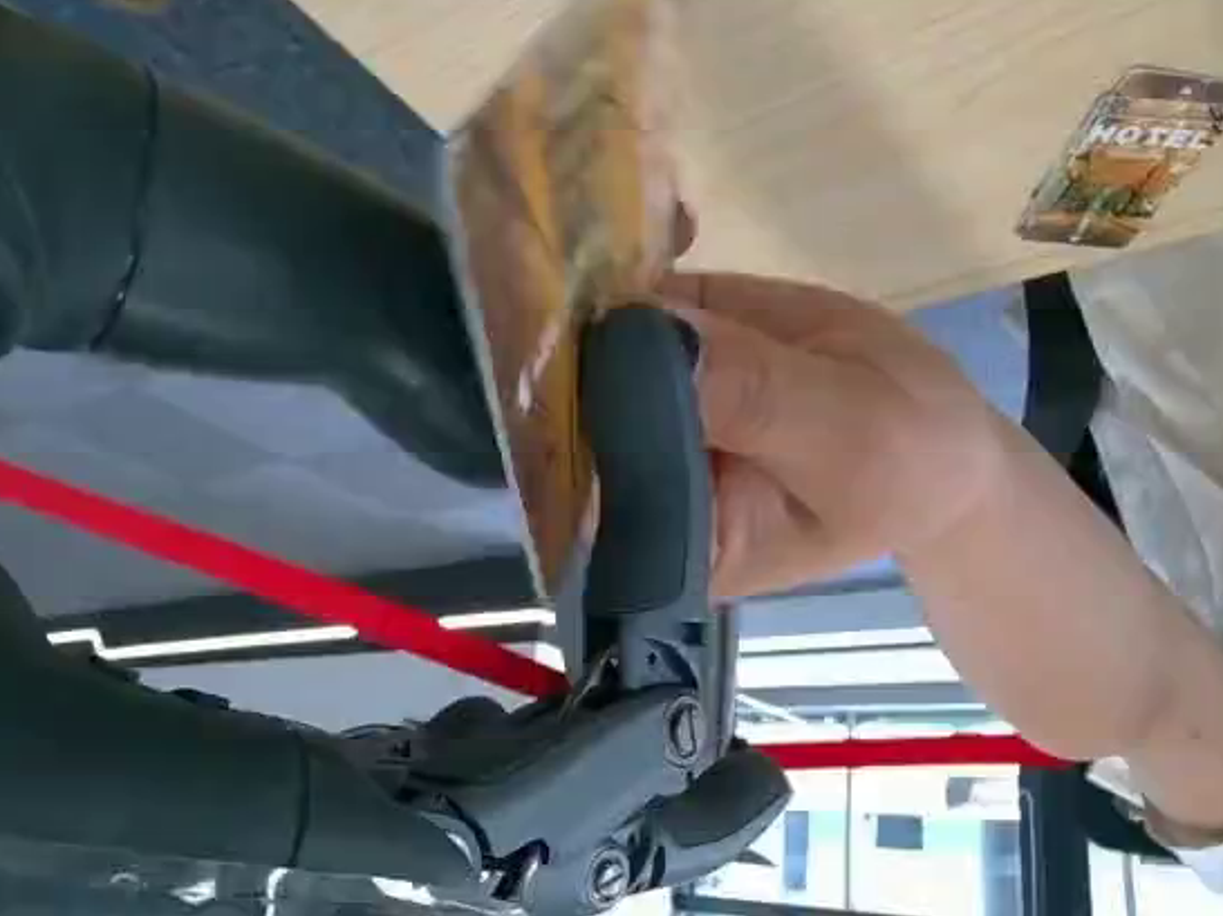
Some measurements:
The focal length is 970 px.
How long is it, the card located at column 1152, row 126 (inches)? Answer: 3.8
